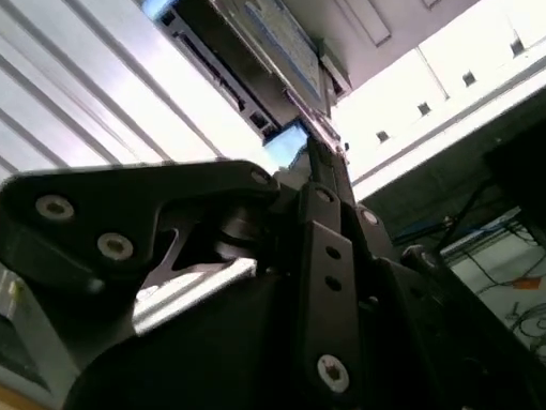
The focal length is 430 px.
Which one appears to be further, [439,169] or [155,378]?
[439,169]

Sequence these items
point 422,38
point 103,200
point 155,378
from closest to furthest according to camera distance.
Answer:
1. point 155,378
2. point 103,200
3. point 422,38

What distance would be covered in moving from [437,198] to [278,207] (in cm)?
127.9

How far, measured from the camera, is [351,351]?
2.88 inches

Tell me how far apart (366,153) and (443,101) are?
74 mm

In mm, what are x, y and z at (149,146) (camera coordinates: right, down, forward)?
(-106, -51, 366)

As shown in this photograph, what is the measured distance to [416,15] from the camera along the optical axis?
0.29 metres

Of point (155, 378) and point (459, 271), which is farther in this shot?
point (459, 271)

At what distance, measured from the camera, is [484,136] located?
116.5 centimetres

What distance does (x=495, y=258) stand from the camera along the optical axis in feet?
4.20

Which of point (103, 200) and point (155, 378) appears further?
point (103, 200)

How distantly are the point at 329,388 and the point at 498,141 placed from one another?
128.9 cm

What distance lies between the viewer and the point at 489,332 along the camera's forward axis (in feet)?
0.33

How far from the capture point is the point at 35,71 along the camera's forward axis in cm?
33.2

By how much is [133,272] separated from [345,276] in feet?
0.14

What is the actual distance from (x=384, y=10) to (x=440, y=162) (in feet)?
3.36

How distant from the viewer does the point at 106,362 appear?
62 millimetres

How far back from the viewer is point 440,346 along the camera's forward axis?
0.08 m

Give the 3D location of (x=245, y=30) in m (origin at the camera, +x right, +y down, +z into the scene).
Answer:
(-0.011, -0.071, 0.171)

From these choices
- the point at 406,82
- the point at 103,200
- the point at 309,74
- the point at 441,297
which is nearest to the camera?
the point at 103,200

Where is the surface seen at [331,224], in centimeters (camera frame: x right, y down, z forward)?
(1.6, 0.5, 11.4)

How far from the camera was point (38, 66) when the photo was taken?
33.1 cm

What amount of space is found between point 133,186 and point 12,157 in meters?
0.35
